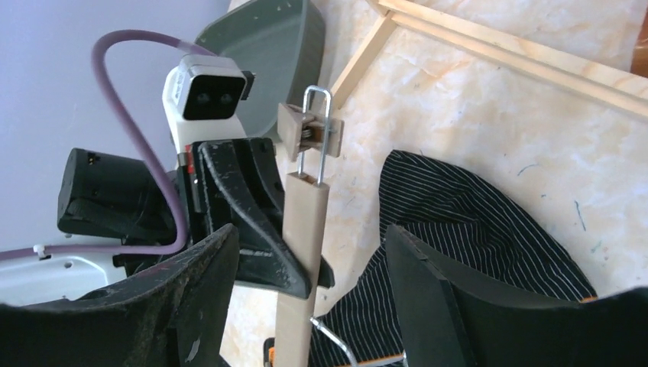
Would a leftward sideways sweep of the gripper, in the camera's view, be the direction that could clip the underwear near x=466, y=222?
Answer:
No
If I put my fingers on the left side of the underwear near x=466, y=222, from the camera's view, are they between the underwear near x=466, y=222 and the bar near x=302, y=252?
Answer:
Yes
